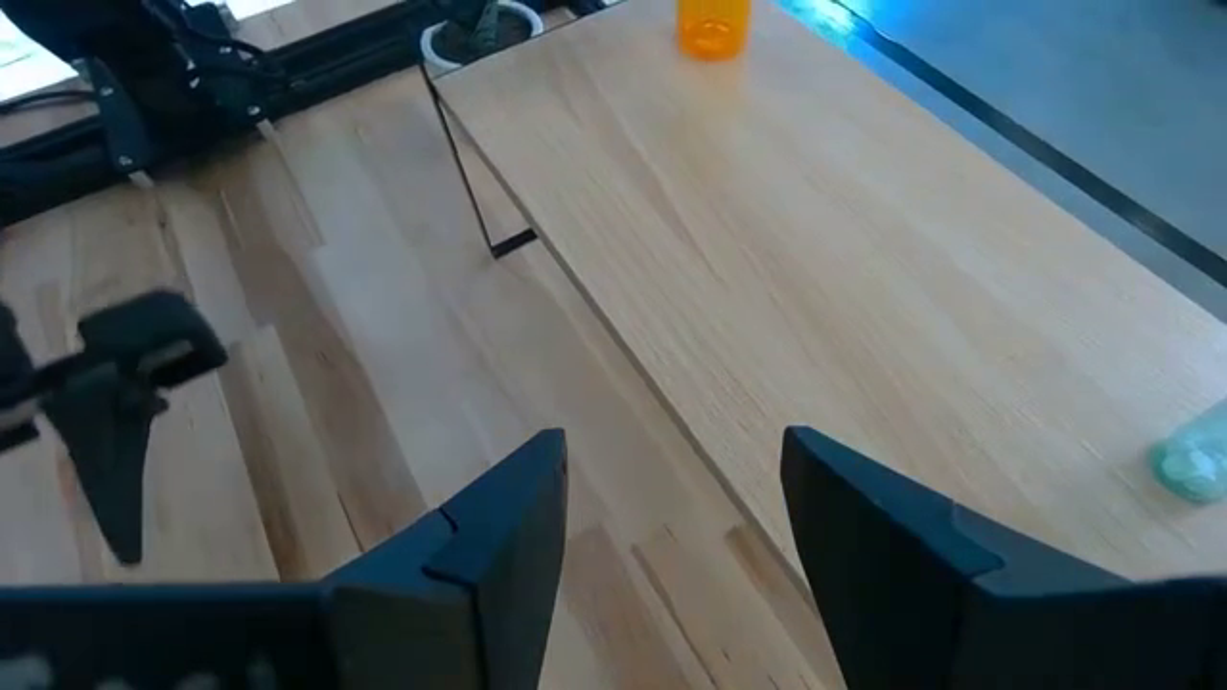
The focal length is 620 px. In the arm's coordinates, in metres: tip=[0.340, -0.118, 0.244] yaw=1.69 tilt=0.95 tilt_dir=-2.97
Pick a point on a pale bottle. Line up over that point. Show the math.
Pale bottle: at (1195, 462)
Spot straight below the gripper: (679, 655)
Offset right in the picture ~ 0.165 m
Offset up in the picture ~ 0.034 m
Picture right, in the arm's axes = (cos(yaw), sin(yaw)) = (cos(1.69), sin(1.69)) = (-0.119, 0.993)
Picture up, in the arm's axes = (-sin(yaw), cos(yaw)) = (-0.993, -0.119)
Move = offset right * picture right + offset up * picture up = 0.165 * (-0.119, 0.993) + 0.034 * (-0.993, -0.119) = (-0.053, 0.160) m
New position = tip + move = (0.340, -0.118) + (-0.053, 0.160) = (0.287, 0.042) m
Distance to move = sqrt((-0.053)**2 + 0.160**2) = 0.169 m
Lined up to begin with (within 0.02 m)? 0.169 >= 0.02, so no
